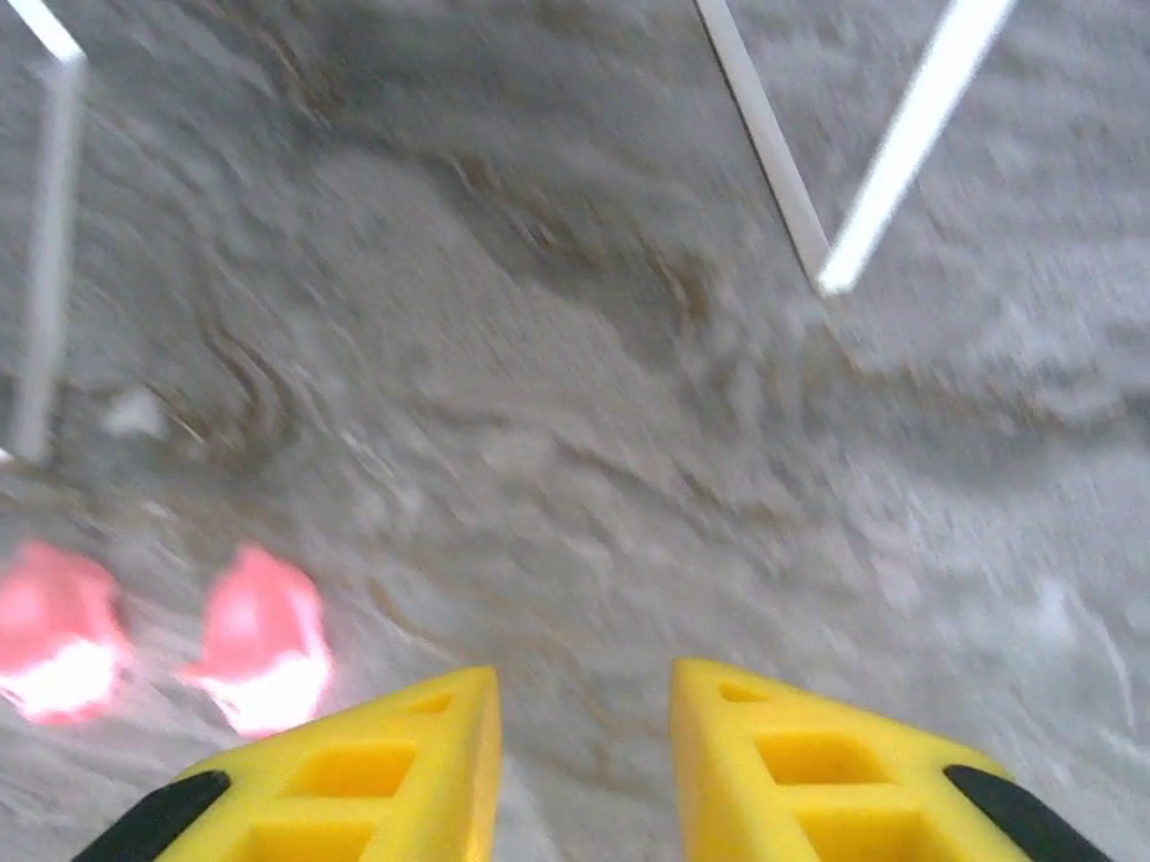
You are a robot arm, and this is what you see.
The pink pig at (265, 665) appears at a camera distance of 18.3 centimetres.
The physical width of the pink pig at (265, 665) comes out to 3.7 centimetres.
